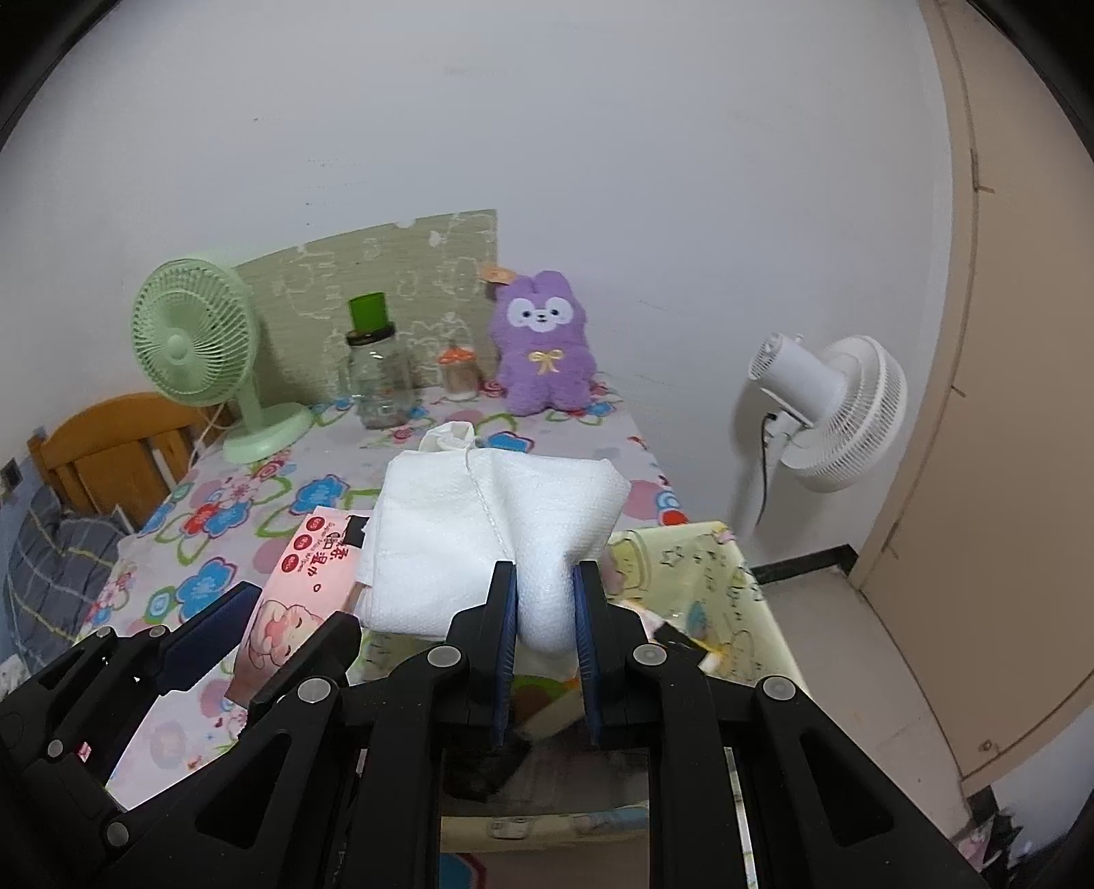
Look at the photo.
Going by the photo, to move the white floor fan at <845, 396> to where the white towel at <450, 513> is, would you go right or left? Left
does moving the green desk fan at <195, 325> to the white towel at <450, 513> mean bringing it closer to the camera or farther from the camera? Closer
Imagine someone sliding the green desk fan at <195, 325> over to the white towel at <450, 513>. Right or left, in the image? Right
In the robot's view, is the purple plush toy wider than 50 mm? Yes
Picture-wise, is the green desk fan at <195, 325> up or down from the white towel at <450, 513>? Up
Relative to the white floor fan at <845, 396>, is the purple plush toy on the left or the right in the image? Left
quick depth q: does the white towel at <450, 513> need to go farther from the cam or closer to the cam to get to the white floor fan at <845, 396>? Farther
